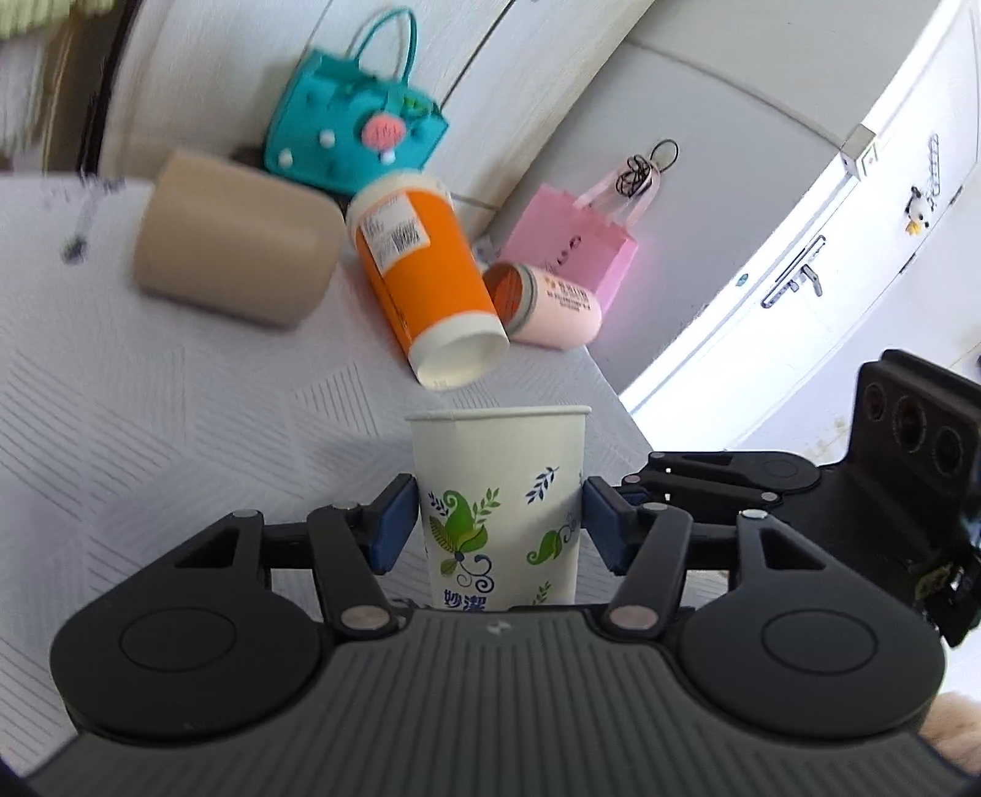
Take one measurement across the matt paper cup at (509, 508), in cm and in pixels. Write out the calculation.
True span ≈ 5.0 cm
Edges: (421, 512), (580, 505)
Span in pixels = √((580 − 421)² + (512 − 505)²) = 159 px
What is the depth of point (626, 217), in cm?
92.3
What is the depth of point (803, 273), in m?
0.822
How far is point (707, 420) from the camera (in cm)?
126.3
